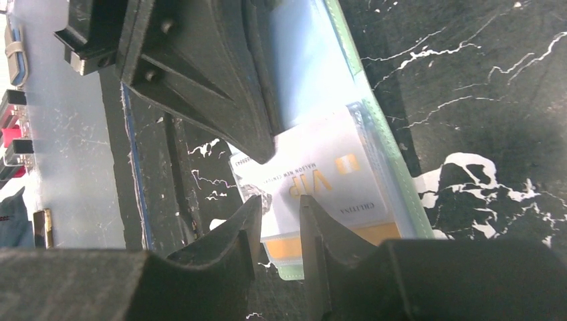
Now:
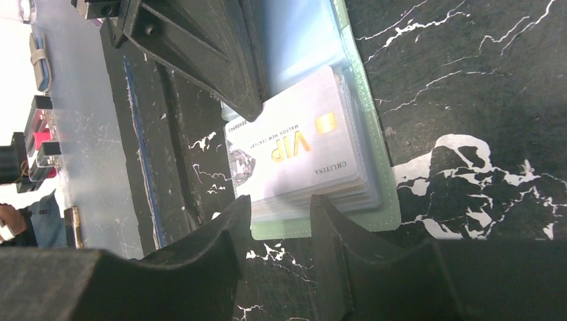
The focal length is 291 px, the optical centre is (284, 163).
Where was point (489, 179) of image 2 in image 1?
[494, 195]
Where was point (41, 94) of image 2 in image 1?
[13, 89]
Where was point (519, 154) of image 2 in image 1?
[522, 173]
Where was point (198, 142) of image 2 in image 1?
[199, 148]
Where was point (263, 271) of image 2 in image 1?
[264, 278]
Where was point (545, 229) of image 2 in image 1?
[544, 241]
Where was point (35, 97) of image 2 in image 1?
[7, 91]
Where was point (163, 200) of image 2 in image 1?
[154, 205]
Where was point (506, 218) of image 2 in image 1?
[509, 230]
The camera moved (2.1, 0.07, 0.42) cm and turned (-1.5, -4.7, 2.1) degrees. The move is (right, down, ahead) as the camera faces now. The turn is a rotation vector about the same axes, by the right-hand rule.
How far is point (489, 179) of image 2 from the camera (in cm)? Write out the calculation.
In image 1: (494, 195)
Lens distortion: small
Corrected for the turn = (494, 195) rotated by (1.5, 4.7, -2.1) degrees = (533, 181)
Parallax in x = 533 - 489 = 44 px
Pixels from centre = 533 - 284 = 249 px
Depth = (focal length * move right - pixels from centre * move ahead) / parallax = (291 * 2.1 - 249 * 0.42) / 44 = (611.1 - 104.58) / 44 = 506.52 / 44 = 11.5 cm
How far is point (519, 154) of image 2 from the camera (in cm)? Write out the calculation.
In image 1: (522, 173)
Lens distortion: small
Corrected for the turn = (522, 173) rotated by (1.5, 4.7, -2.1) degrees = (565, 156)
Parallax in x = 565 - 519 = 46 px
Pixels from centre = 565 - 284 = 281 px
Depth = (focal length * move right - pixels from centre * move ahead) / parallax = (291 * 2.1 - 281 * 0.42) / 46 = (611.1 - 118.02) / 46 = 493.08 / 46 = 10.7 cm
